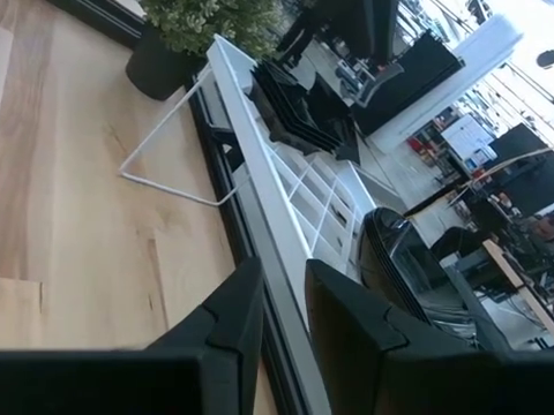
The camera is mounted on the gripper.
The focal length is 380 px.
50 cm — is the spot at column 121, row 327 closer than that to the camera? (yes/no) Yes
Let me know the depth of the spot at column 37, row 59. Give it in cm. 33.8 cm
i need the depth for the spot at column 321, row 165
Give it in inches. 11.1 in
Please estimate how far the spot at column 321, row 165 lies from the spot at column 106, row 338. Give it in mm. 188 mm
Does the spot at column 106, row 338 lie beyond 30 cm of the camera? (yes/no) No
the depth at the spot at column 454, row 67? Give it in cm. 443.8 cm
